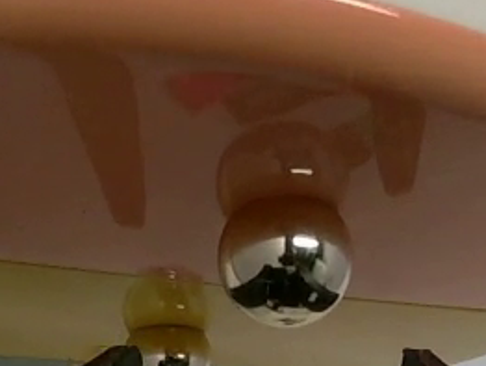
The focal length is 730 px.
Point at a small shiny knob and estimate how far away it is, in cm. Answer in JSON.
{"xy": [284, 255], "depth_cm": 11.1}
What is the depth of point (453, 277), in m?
0.155
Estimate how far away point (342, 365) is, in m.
0.227
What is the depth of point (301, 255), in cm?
11.1
